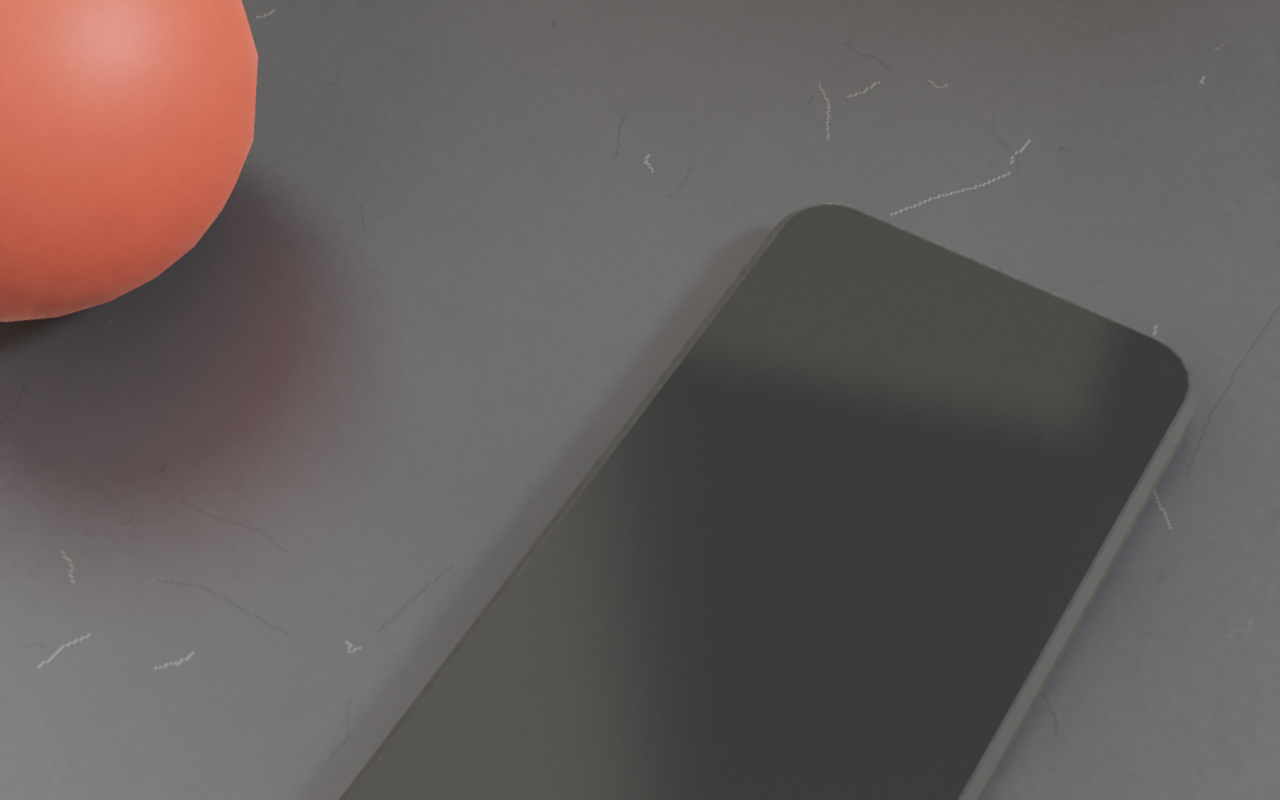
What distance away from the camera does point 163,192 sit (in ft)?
0.916

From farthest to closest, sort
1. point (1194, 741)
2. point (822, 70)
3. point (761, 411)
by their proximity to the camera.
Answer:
1. point (822, 70)
2. point (761, 411)
3. point (1194, 741)

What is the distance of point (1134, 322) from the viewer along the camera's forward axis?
0.991 feet

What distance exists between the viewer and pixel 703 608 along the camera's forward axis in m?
0.266

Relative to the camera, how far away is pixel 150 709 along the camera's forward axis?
0.884 ft

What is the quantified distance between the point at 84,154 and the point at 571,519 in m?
0.088

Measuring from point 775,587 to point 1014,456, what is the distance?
43mm

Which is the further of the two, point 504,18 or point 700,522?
point 504,18

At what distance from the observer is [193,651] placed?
0.275 meters

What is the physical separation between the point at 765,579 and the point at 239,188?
0.408 feet

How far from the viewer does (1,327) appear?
1.024 feet

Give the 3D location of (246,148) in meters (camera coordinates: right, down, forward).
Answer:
(-0.064, -0.041, 0.300)

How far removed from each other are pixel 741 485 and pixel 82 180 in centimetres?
10.6

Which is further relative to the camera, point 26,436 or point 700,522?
point 26,436

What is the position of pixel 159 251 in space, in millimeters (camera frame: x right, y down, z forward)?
(-75, -23, 288)

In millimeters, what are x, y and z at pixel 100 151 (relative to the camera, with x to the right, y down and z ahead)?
(-78, -36, 268)

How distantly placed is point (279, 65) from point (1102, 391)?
0.163 metres

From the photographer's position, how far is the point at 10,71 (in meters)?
0.260

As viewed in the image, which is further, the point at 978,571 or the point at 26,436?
the point at 26,436

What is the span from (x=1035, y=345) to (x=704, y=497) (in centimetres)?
5.9

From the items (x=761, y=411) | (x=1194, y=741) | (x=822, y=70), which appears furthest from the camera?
(x=822, y=70)

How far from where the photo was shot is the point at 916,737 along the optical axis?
9.95 inches

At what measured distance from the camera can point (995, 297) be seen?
0.296m
